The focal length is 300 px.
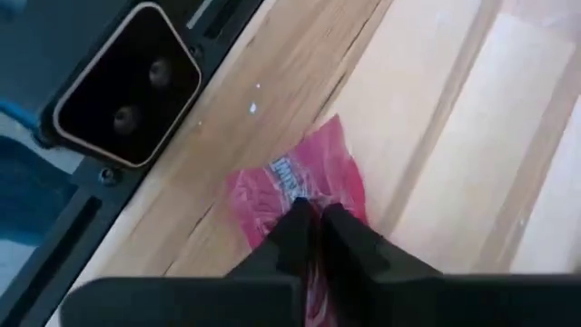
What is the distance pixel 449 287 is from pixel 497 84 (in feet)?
0.276

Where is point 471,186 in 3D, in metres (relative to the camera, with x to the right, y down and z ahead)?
(0.054, 0.007, 0.087)

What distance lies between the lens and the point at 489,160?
8.8cm

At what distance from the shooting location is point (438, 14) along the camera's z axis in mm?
96

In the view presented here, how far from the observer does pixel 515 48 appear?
0.302ft

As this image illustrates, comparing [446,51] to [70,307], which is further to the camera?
[446,51]

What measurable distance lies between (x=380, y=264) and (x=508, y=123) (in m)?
0.065

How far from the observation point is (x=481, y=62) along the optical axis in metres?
0.094

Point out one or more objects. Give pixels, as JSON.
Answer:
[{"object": "pink candy", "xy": [300, 177]}]

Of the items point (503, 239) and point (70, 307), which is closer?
point (70, 307)

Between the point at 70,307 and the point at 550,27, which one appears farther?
the point at 550,27

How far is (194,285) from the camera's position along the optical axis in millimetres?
35

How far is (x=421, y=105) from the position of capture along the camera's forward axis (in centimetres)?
9.2

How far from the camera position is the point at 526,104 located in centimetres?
9.2

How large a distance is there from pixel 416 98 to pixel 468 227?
0.138 feet

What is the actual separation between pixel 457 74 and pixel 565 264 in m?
0.064

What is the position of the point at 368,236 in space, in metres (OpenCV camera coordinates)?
(0.020, 0.018, 0.075)

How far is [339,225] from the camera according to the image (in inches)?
3.28
